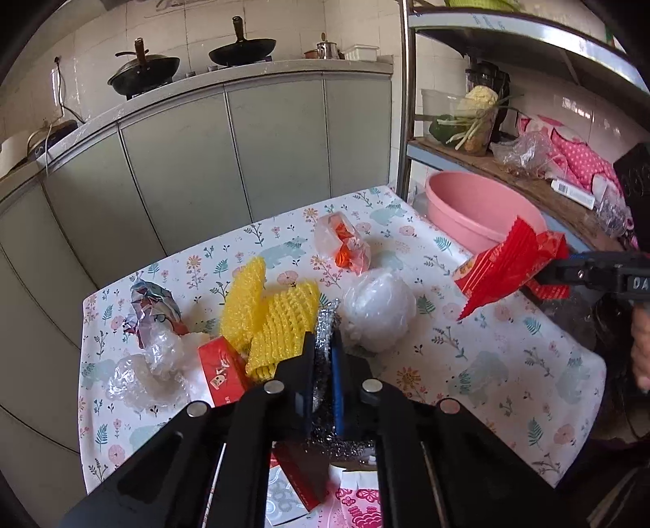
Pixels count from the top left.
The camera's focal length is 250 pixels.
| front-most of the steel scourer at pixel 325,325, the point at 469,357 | the steel scourer at pixel 325,325 |
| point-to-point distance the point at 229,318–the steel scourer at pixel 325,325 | 108 mm |
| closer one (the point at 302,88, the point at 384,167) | the point at 302,88 |
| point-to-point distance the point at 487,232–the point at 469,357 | 165 mm |
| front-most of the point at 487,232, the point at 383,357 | the point at 383,357 |
